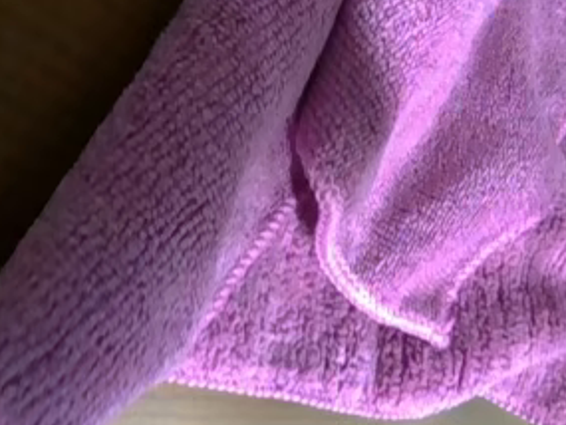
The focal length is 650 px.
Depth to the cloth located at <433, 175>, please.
16.7 centimeters
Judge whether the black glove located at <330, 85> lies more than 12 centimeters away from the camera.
no black glove in this image
